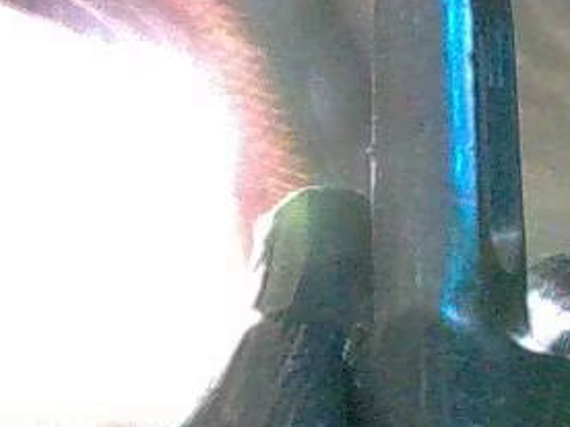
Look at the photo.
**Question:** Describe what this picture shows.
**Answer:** A blurry close-up shows a dark, round-topped piece beside a tall grey upright with a bright blue strip, with a large overexposed white area edged in reddish fuzz on the left.

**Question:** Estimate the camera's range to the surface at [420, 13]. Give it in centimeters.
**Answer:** 7.4

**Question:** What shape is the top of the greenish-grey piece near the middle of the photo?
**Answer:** Rounded, like a dome

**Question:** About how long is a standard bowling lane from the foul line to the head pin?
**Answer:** It is about 60 feet, or roughly 18 metres, long.

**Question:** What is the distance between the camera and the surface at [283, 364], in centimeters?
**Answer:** 6.6

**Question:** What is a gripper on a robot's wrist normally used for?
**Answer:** Grasping and holding objects

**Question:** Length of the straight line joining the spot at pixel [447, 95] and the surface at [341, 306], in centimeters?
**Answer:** 2.1

